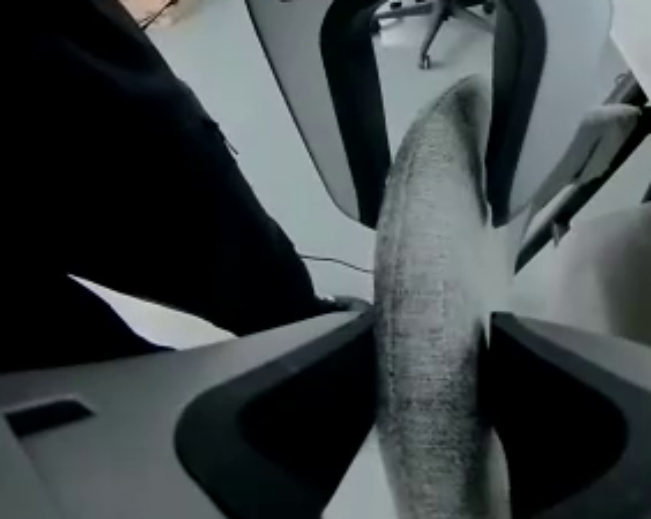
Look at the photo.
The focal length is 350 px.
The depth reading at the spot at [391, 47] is 1352 mm.
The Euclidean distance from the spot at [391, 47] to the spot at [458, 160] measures 1546 mm.
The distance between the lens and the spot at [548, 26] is 75 mm.
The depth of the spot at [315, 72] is 111 mm.
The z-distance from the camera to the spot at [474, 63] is 1193 mm.
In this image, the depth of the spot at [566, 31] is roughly 73 mm.
